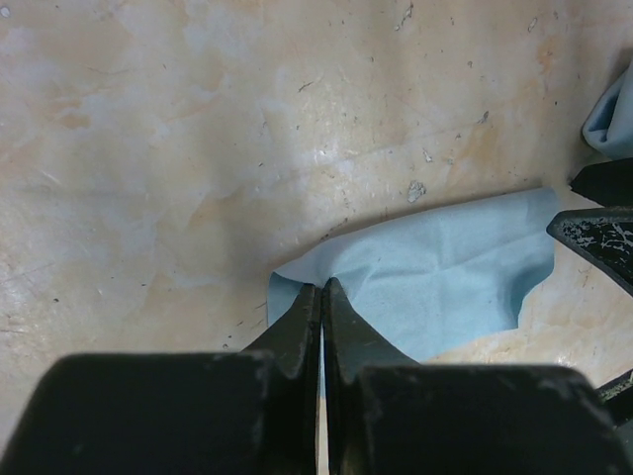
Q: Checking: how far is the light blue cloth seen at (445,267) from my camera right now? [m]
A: about 0.171 metres
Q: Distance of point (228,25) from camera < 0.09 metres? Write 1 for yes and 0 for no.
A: 0
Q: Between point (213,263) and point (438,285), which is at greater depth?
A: point (438,285)
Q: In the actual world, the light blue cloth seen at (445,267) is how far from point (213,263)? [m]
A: about 0.100 metres
